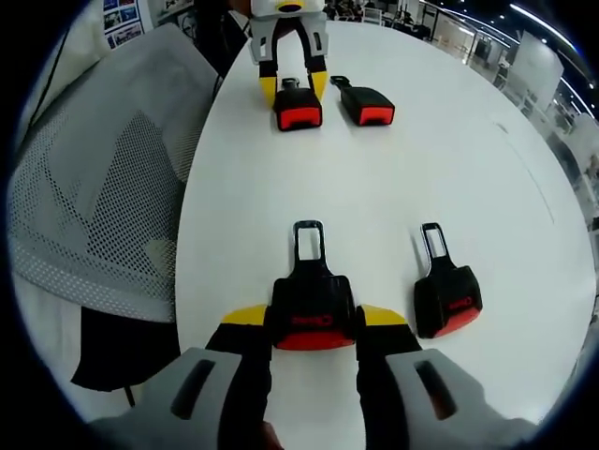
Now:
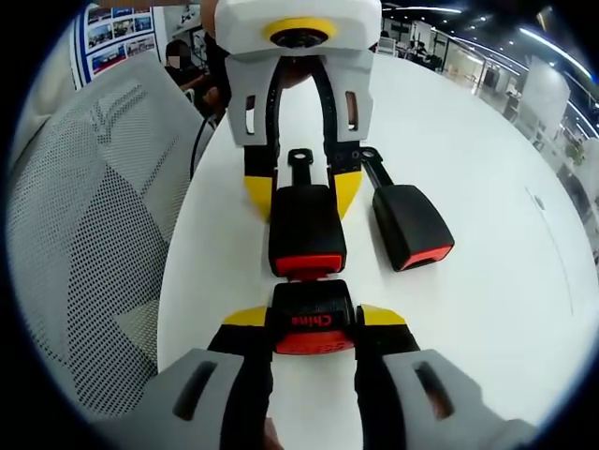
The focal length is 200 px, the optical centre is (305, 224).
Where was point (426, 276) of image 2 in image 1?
[380, 133]
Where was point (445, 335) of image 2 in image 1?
[403, 166]
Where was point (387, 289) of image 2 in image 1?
[353, 137]
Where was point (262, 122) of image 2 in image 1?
[270, 49]
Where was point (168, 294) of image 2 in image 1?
[199, 157]
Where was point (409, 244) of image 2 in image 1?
[360, 105]
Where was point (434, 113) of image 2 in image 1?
[403, 64]
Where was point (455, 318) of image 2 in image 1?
[410, 159]
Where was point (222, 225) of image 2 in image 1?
[240, 118]
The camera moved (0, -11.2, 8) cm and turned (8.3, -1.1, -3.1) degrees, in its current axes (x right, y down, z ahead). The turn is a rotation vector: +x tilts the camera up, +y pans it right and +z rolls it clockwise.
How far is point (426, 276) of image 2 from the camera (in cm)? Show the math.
Same point in image 1: (380, 133)
Lens distortion: too large to triangulate
Depth by eye ~ 13.7 cm
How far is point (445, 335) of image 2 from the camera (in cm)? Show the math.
Same point in image 1: (403, 166)
Lens distortion: too large to triangulate
Depth by eye ~ 10.6 cm
